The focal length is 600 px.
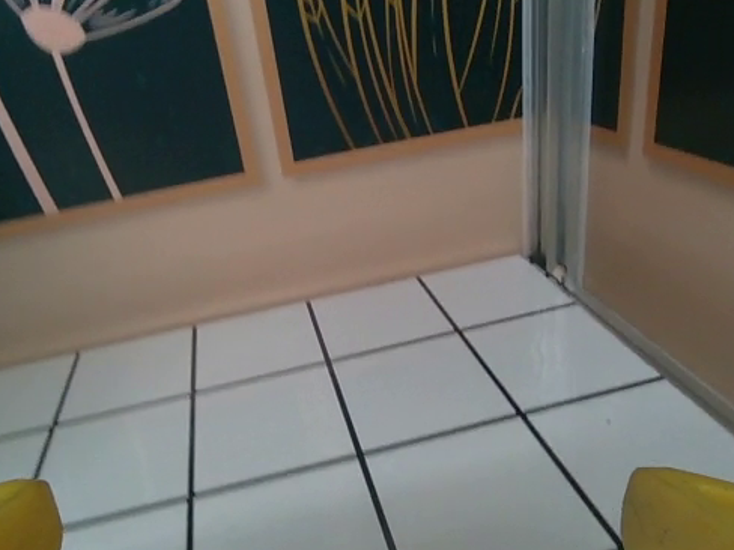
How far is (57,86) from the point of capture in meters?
0.439

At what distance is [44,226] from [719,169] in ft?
1.640

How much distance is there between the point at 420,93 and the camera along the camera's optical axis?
1.679ft

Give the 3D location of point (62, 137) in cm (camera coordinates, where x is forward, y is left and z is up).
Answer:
(45.4, 24.1, 10.9)

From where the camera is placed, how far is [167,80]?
18.00 inches

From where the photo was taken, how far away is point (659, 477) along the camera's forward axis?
0.086 metres

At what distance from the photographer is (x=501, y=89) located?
528 millimetres

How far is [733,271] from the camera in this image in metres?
0.389

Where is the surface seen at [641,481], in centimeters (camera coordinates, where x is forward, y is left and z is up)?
(9.0, -4.1, -3.1)

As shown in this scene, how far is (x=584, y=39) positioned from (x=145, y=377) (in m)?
0.433

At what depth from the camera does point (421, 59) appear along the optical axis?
0.500m

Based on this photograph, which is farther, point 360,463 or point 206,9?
point 206,9

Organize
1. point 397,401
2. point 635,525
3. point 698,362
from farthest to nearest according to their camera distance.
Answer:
point 698,362, point 397,401, point 635,525

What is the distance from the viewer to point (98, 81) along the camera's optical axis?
0.445 m

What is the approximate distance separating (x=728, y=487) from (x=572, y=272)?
19.83 inches

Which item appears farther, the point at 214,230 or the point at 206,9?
the point at 214,230

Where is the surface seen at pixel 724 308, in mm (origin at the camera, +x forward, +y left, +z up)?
(399, -230, -22)

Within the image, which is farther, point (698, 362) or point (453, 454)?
point (698, 362)

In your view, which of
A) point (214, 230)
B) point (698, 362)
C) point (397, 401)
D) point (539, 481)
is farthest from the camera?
point (214, 230)

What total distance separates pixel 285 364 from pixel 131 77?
251 millimetres

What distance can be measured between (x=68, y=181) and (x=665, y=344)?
482 millimetres

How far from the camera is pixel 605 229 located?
519 mm

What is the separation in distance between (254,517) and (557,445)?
0.171 metres
